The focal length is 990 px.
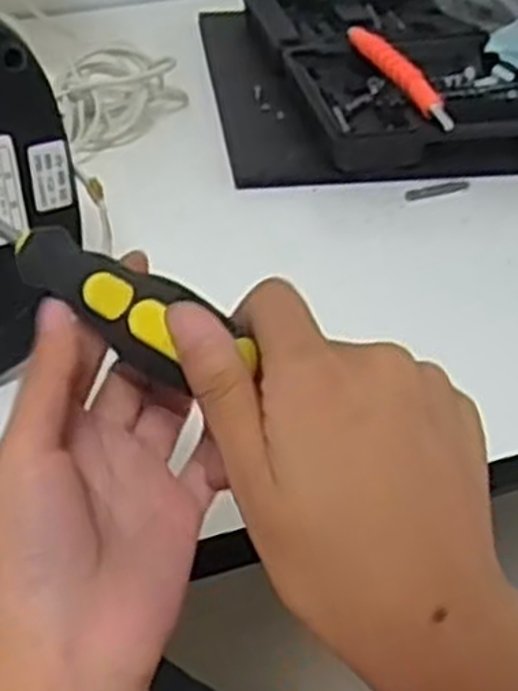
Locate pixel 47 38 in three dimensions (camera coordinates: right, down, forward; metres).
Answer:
(-0.178, -0.256, 0.824)

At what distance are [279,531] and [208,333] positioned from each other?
0.058 metres

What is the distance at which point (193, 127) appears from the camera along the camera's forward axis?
0.763 metres

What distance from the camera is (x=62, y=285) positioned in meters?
0.336

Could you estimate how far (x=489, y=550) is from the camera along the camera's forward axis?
0.286 m

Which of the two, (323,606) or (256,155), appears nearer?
(323,606)

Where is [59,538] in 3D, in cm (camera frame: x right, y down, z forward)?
(-5.9, 5.7, 28.5)

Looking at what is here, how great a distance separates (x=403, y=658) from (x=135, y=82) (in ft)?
1.910

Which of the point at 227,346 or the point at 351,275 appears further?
the point at 351,275

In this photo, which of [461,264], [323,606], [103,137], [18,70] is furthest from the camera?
[103,137]

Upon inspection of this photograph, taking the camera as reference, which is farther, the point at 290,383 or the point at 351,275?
the point at 351,275

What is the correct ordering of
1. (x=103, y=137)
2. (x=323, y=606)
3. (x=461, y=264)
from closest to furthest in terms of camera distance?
(x=323, y=606), (x=461, y=264), (x=103, y=137)

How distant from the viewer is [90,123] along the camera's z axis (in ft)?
2.361

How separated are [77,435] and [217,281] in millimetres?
332

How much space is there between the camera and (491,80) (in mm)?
781

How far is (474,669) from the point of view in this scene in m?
0.263

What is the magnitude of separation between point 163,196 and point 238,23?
0.923ft

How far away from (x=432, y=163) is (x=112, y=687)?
49.4cm

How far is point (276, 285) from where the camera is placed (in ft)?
1.007

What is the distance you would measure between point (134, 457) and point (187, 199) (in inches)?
14.30

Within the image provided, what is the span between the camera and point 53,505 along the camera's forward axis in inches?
11.34

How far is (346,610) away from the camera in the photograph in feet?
0.865

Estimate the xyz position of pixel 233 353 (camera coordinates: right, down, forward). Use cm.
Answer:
(-0.7, 0.2, 27.7)
